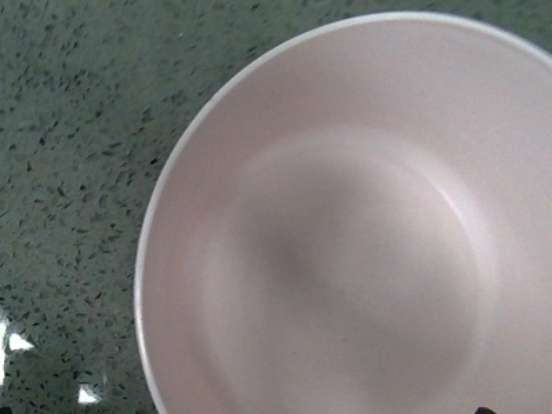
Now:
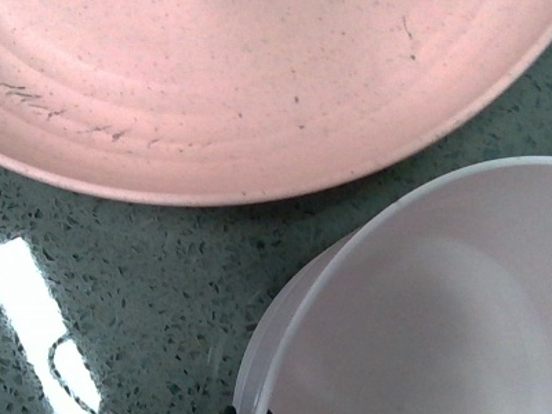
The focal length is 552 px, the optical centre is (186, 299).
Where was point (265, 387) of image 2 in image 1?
moved
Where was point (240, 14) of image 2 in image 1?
out of view
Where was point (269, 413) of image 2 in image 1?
on the gripper
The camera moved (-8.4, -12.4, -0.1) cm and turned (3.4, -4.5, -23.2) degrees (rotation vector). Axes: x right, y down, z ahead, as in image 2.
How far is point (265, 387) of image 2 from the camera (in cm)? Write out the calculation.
Same point in image 1: it moved, so can't triangulate
Depth by eye ~ 9.0 cm
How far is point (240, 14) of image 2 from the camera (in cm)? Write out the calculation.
Same point in image 1: out of view, so can't triangulate
Depth by eye ~ 16.0 cm
